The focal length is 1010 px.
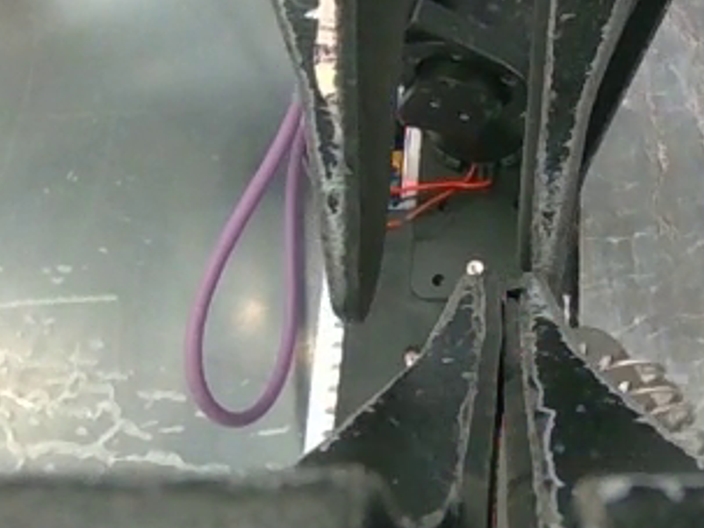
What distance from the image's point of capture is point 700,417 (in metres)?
0.450

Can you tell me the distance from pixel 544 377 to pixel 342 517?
0.068m

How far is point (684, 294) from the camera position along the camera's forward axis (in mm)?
470

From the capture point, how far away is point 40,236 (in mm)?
591

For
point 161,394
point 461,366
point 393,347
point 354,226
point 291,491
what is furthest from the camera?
point 161,394

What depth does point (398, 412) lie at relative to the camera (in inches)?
3.69

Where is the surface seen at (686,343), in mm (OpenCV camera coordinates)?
(159, 38, 463)

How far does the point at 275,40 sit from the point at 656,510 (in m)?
0.574

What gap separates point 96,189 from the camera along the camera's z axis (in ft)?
1.934

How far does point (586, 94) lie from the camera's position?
136 mm

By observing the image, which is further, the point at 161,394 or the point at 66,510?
the point at 161,394

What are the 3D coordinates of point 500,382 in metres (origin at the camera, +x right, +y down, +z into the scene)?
(0.016, 0.012, 0.106)

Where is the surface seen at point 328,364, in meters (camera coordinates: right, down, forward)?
(-0.009, 0.049, 0.512)

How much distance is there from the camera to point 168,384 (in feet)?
1.759

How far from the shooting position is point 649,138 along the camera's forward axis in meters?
0.500

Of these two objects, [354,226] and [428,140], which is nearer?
[354,226]

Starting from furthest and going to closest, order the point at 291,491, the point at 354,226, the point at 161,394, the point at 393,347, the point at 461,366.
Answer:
the point at 161,394 > the point at 393,347 > the point at 354,226 > the point at 461,366 > the point at 291,491

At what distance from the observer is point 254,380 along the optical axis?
52.2 centimetres

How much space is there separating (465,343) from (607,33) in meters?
0.049

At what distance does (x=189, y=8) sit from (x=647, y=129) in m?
0.285

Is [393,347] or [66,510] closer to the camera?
[66,510]

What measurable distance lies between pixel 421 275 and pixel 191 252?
0.130 meters
